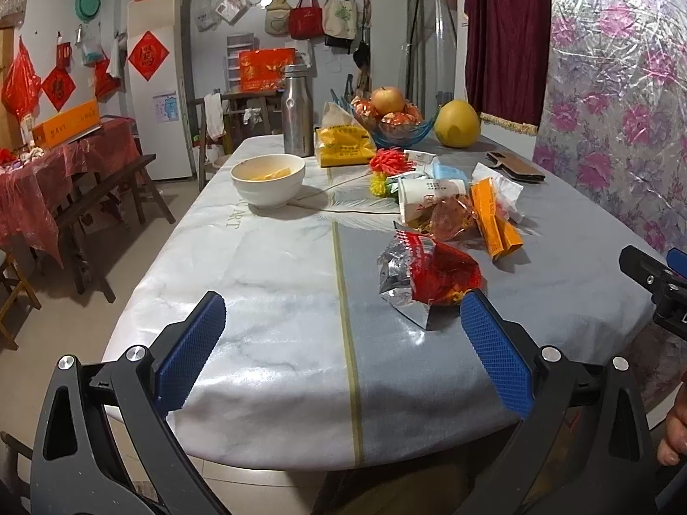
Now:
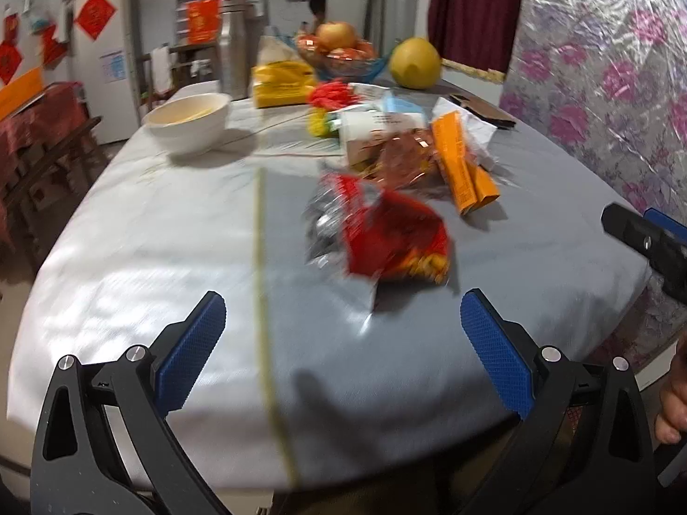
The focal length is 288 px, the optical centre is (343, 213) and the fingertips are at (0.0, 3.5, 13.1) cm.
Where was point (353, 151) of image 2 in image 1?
[409, 212]
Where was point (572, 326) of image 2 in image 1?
[579, 344]
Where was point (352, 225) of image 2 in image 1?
[415, 267]
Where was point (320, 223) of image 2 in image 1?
[389, 266]
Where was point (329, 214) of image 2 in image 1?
[395, 260]
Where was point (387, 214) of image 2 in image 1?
[437, 260]
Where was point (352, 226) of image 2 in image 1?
[415, 268]
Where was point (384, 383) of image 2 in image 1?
[433, 377]
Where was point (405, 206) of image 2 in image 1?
[450, 254]
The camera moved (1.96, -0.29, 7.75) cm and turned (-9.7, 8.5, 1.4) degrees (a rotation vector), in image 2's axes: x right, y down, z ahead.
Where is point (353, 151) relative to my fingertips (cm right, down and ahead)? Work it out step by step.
In image 1: (409, 212)
Lens distortion: too large to triangulate
Depth by eye ≈ 26.3 cm
Right of the camera = (x - centre x) · depth / focal length = (353 - 343) · 26.3 / 288 = 0.9 cm
Down from the camera = (y - centre y) · depth / focal length = (151 - 213) · 26.3 / 288 = -5.7 cm
From the fingertips = (right, down, depth) - fingertips = (0.9, -5.7, 26.3) - (0.0, 3.5, 13.1) = (0.9, -9.2, 13.2) cm
Between the fingers? no
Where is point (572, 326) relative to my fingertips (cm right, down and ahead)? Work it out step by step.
In image 1: (579, 344)
Lens distortion: too large to triangulate
Depth by eye ≈ 15.9 cm
Right of the camera ≈ 17.9 cm
Down from the camera ≈ 8.9 cm
From the fingertips = (right, down, depth) - fingertips = (17.9, 8.9, 15.9) - (0.0, 3.5, 13.1) = (17.9, 5.4, 2.8) cm
Between the fingers? no
